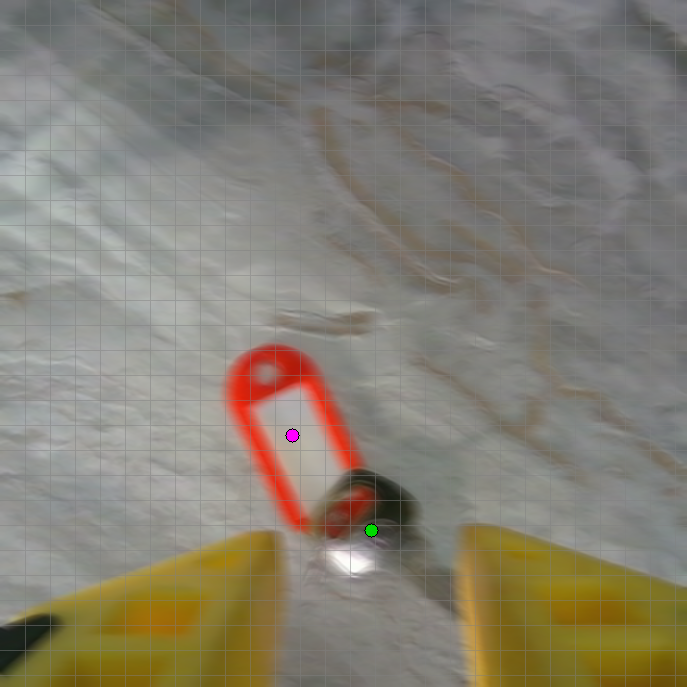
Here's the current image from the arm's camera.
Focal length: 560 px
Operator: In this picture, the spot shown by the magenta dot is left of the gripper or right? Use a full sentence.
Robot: In the photo, the spot shown by the magenta dot is found to the left of the gripper.
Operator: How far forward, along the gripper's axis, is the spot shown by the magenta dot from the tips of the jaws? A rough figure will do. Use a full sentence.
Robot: Along the tool axis, the spot shown by the magenta dot sits beyond the tool tip by 4 cm.
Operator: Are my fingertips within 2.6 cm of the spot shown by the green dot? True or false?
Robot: false
